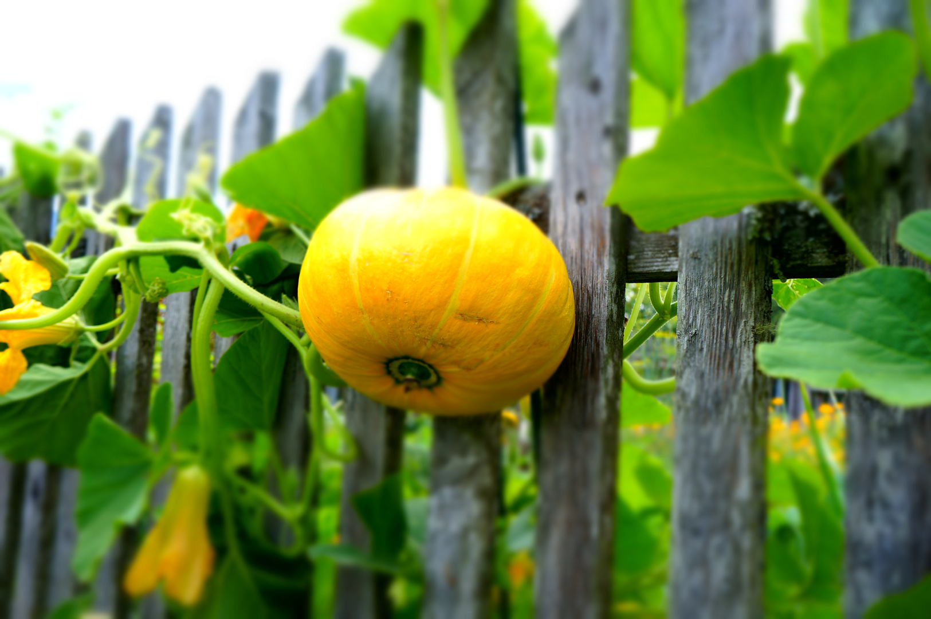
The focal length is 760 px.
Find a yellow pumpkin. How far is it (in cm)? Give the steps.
Location: (436, 300)
Edge pixels: (302, 268), (572, 333)
Size in pixels = sqrt((572 - 302)^2 + (333 - 268)^2) = 278 px
Real size ≈ 16.2 cm
Distance = focal length * real size / size in pixels = 760 * 16.2 / 278 = 44.3 cm
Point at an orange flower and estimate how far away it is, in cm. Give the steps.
Location: (177, 544)
Edge pixels: (166, 594), (199, 467)
Size in pixels = sqrt((199 - 166)^2 + (594 - 467)^2) = 131 px
Real size ≈ 10.4 cm
Distance = focal length * real size / size in pixels = 760 * 10.4 / 131 = 60.3 cm
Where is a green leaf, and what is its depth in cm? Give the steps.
Location: (714, 155)
Edge pixels: (634, 218), (786, 97)
Size in pixels = sqrt((786 - 634)^2 + (218 - 97)^2) = 194 px
Real size ≈ 11.2 cm
Distance = focal length * real size / size in pixels = 760 * 11.2 / 194 = 43.9 cm
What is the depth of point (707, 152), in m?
0.442
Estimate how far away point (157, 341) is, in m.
0.637
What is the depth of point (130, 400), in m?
0.727
